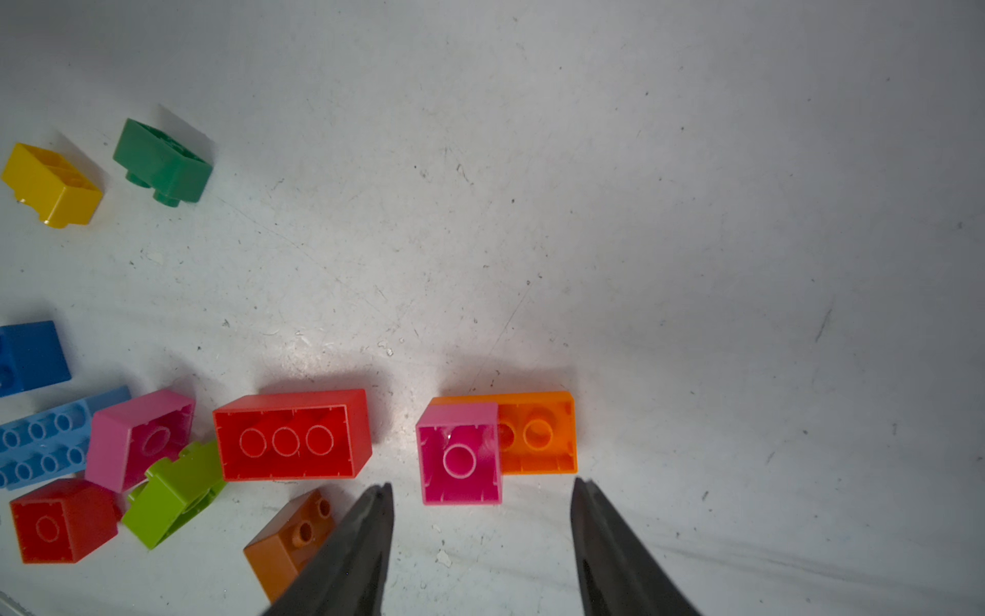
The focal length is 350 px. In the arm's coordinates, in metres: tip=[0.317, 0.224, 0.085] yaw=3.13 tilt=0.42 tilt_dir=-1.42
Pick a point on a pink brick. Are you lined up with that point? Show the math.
Pink brick: pixel (456, 428)
Going straight down, the gripper lands at: (489, 443)
Error right in the picture ~ -0.014 m
Error up in the picture ~ 0.003 m
Picture right, in the arm's axes = (cos(yaw), sin(yaw)) = (cos(3.13), sin(3.13)) = (-1.000, 0.012)
Picture up, in the arm's axes = (-sin(yaw), cos(yaw)) = (-0.012, -1.000)
Move = error right * picture right + error up * picture up = -0.014 * (-1.000, 0.012) + 0.003 * (-0.012, -1.000) = (0.014, -0.003) m
Target = tip + move = (0.317, 0.224) + (0.014, -0.003) = (0.331, 0.221) m
Length of the move = sqrt(0.014**2 + (-0.003)**2) = 0.014 m
Lined up (within 0.02 m)? 0.014 < 0.02, so yes
